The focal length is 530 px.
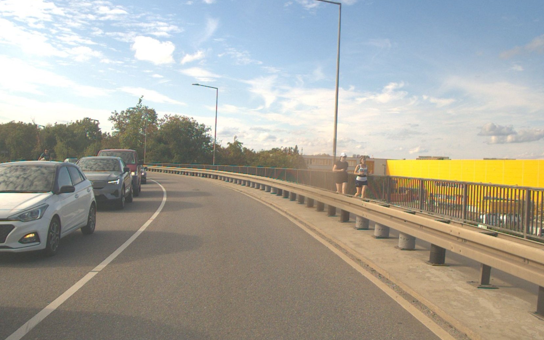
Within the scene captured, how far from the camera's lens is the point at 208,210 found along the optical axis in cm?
1624

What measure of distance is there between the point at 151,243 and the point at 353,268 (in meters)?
4.10

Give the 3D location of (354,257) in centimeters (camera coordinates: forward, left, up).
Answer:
(862, -133, -135)

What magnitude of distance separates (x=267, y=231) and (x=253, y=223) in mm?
1598

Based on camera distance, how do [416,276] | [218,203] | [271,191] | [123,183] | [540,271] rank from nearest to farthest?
[540,271]
[416,276]
[123,183]
[218,203]
[271,191]

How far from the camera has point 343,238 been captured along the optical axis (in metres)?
10.2

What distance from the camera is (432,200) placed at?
570 inches

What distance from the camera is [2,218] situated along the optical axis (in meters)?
7.86

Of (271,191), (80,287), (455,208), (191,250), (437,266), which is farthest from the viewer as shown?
(271,191)

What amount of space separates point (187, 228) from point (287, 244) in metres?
3.21

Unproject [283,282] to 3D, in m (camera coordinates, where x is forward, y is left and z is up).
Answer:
(6.90, -0.15, -1.38)

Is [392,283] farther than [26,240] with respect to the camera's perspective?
No

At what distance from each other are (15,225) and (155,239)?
3093mm

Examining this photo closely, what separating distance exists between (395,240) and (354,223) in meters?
2.82

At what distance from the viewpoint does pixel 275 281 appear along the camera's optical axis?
6928mm

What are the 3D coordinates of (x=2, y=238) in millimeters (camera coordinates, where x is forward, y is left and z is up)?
(7825, 3984, -970)

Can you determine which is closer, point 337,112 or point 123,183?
point 123,183

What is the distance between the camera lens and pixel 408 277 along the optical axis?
6.79 metres

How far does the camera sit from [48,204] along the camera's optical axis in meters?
8.53

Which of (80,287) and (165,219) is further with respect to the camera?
(165,219)

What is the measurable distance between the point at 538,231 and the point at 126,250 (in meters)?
7.40

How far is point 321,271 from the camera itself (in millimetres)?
7511

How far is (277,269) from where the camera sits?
7592mm
